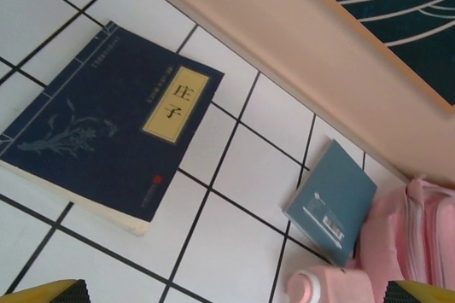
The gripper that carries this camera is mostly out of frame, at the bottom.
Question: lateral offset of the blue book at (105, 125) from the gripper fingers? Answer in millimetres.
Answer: Close to 109 mm to the left.

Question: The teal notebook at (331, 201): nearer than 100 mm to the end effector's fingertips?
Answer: no

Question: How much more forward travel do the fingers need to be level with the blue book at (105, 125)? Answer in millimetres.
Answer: Approximately 204 mm.

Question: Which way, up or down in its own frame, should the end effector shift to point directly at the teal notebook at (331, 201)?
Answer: Shift down.

